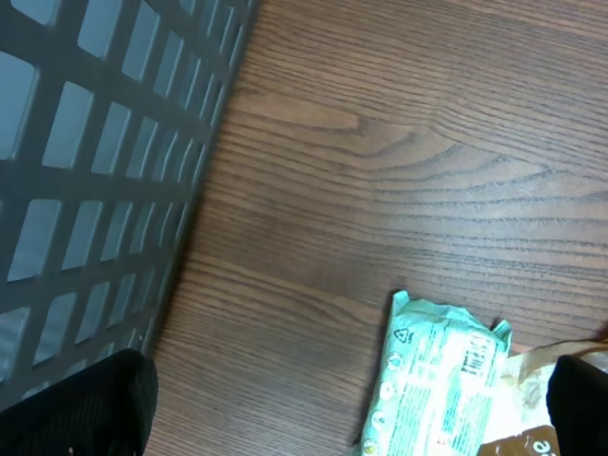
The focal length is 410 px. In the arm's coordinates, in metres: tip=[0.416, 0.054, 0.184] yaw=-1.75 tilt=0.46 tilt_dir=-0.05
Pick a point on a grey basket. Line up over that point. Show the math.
Grey basket: at (86, 82)
Going straight down, the gripper lands at: (362, 278)
Error right in the picture ≈ -0.084 m
Error up in the picture ≈ 0.079 m
Picture right, in the arm's axes = (cos(yaw), sin(yaw)) = (cos(-1.75), sin(-1.75)) = (-0.178, -0.984)
Picture up, in the arm's axes = (-sin(yaw), cos(yaw)) = (0.984, -0.178)
Move = error right × picture right + error up × picture up = -0.084 × (-0.178, -0.984) + 0.079 × (0.984, -0.178) = (0.093, 0.069) m
Target = tip + move = (0.416, 0.054) + (0.093, 0.069) = (0.509, 0.123) m
Length of the move = √(0.093² + 0.069²) = 0.116 m
Lined up before the move (within 0.02 m)? 0.116 ≥ 0.02, so no
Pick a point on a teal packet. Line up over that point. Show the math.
Teal packet: at (443, 355)
Going straight down, the gripper lands at: (362, 278)
Error right in the picture ≈ 0.053 m
Error up in the picture ≈ -0.045 m
Picture right, in the arm's axes = (cos(yaw), sin(yaw)) = (cos(-1.75), sin(-1.75)) = (-0.178, -0.984)
Picture up, in the arm's axes = (-sin(yaw), cos(yaw)) = (0.984, -0.178)
Move = error right × picture right + error up × picture up = 0.053 × (-0.178, -0.984) + (-0.045) × (0.984, -0.178) = (-0.054, -0.044) m
Target = tip + move = (0.416, 0.054) + (-0.054, -0.044) = (0.362, 0.010) m
Length of the move = √((-0.054)² + (-0.044)²) = 0.070 m
Lined up before the move (within 0.02 m)? 0.070 ≥ 0.02, so no
